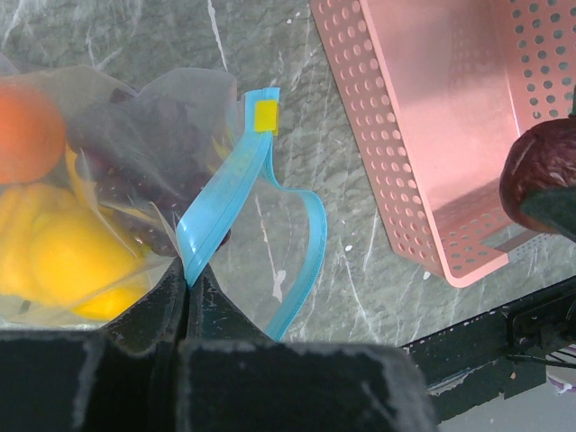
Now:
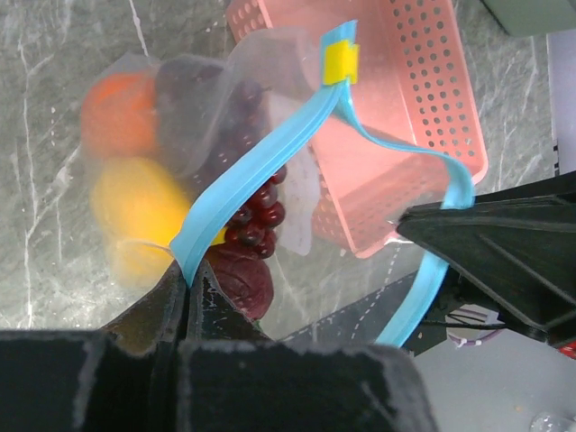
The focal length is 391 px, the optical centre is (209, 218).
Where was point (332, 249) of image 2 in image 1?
[414, 271]
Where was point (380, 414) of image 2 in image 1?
on the gripper
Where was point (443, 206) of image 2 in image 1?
moved
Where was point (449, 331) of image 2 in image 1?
[550, 373]
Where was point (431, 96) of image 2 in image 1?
[551, 99]
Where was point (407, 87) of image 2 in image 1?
[518, 86]
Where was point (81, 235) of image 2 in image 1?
hidden
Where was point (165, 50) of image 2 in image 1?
[240, 44]
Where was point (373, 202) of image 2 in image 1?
[468, 220]
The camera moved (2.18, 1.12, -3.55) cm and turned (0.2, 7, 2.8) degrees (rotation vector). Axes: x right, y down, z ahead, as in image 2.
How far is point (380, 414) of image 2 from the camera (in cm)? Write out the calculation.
Match in image 1: it moves with the camera, so can't triangulate
Depth by eye ≈ 3.0 cm
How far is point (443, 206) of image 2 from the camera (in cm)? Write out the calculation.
Match in image 1: it moved, so can't triangulate
Depth by eye ≈ 19.5 cm
